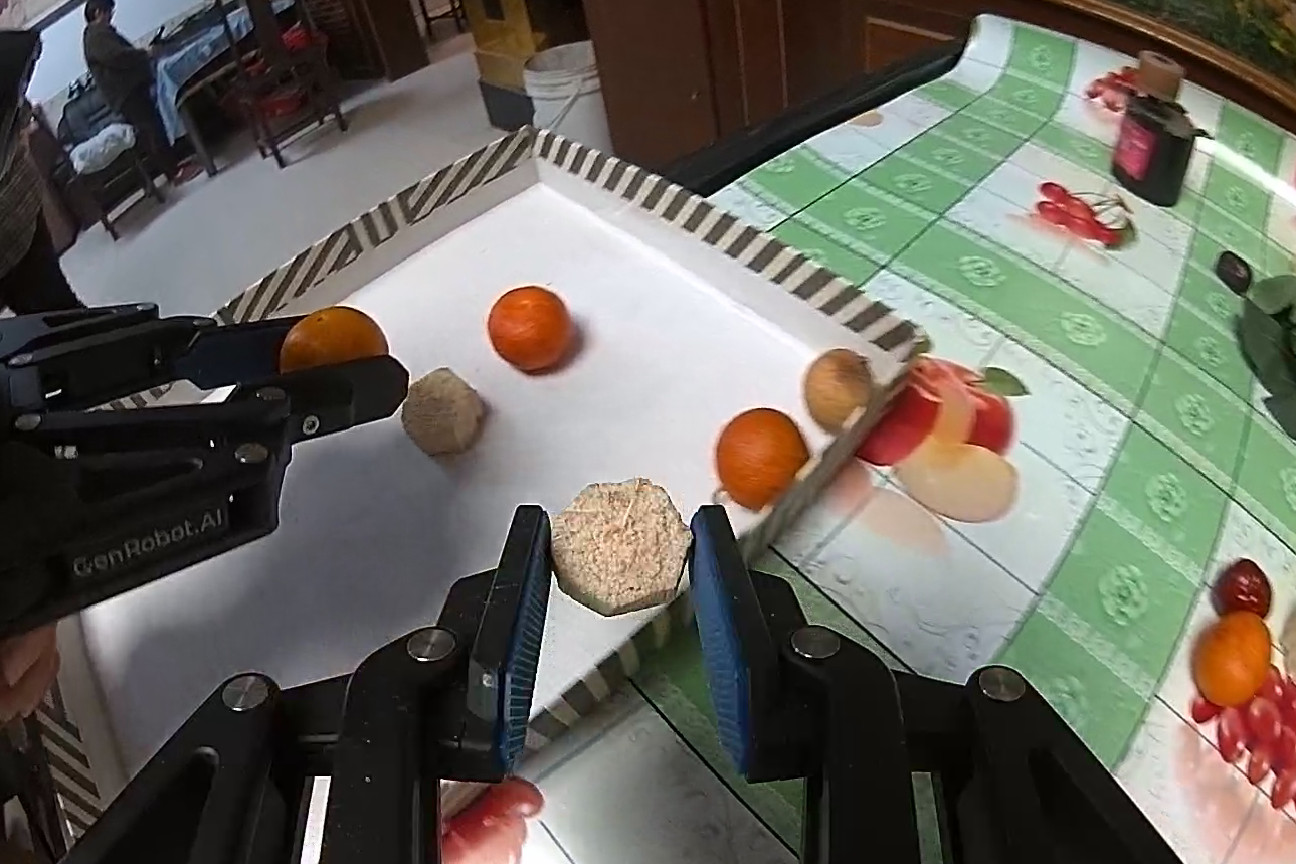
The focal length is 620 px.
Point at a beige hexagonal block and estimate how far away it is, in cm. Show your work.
Position in the image: (621, 555)
Edge pixels: (612, 481), (631, 613)
Apparent span = sqrt((631 - 612)**2 + (613 - 481)**2) = 133 px
Real span ~ 2.6 cm
Depth = focal length * real span / apparent span = 620 * 2.6 / 133 = 12.1 cm
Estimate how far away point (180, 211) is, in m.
2.579
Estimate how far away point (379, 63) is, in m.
3.149
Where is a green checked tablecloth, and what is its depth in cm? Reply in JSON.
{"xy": [1057, 359], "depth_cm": 21.0}
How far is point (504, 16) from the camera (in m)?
1.839
